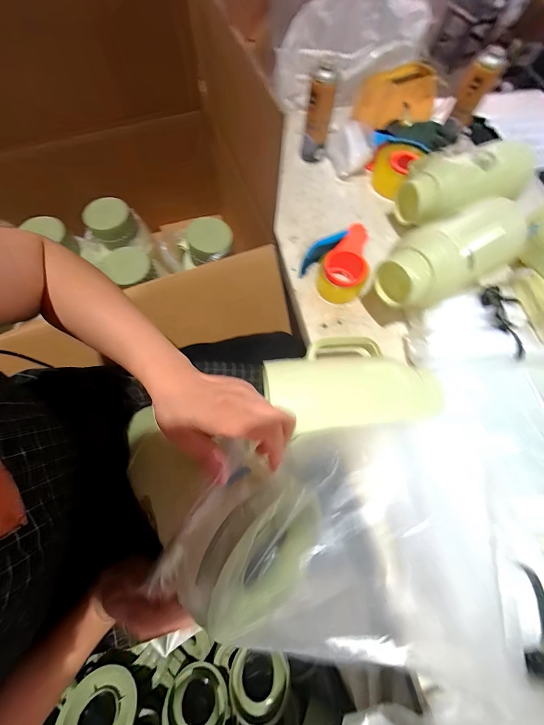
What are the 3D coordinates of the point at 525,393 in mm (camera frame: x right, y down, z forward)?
(445, 55, 473)

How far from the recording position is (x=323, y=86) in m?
0.557

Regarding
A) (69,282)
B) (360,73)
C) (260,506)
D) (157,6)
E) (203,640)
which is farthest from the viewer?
(360,73)

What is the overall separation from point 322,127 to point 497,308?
1.792 ft

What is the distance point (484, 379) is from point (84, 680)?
0.981 meters

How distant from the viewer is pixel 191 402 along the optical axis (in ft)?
0.806

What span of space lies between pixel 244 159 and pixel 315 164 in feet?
0.681

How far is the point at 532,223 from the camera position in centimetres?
53.1

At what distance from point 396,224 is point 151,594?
0.757 metres

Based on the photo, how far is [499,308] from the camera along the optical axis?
0.505m

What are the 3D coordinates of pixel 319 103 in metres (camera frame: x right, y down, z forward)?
(0.104, -0.561, 0.582)

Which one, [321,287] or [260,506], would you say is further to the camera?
[321,287]

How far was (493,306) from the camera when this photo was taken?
50.3cm

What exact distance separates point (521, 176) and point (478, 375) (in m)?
0.410

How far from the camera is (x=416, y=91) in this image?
26.62 inches

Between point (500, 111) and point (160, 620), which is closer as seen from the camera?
point (160, 620)

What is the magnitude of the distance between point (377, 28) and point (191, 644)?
174.2 cm

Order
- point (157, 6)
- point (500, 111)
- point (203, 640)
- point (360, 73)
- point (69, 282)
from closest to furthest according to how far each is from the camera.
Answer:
point (69, 282), point (157, 6), point (203, 640), point (360, 73), point (500, 111)

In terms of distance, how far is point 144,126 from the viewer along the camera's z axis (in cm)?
63.9

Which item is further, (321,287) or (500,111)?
(500,111)

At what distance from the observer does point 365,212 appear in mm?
639

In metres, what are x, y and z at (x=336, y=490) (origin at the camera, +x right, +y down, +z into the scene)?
(0.055, 0.108, 0.227)

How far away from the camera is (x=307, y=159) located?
2.248 ft
